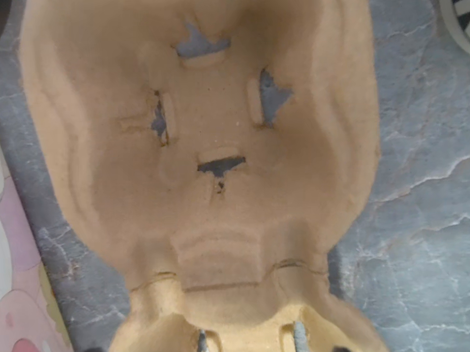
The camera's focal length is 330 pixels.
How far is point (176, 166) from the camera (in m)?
0.142
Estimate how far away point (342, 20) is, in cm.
8.6
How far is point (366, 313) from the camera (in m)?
0.151
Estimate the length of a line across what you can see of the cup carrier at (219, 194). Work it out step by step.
Actual size ≈ 10.2 cm
Edges: (59, 205), (372, 184)
Apparent size = √((372 - 59)² + (205 - 184)²) = 314 px
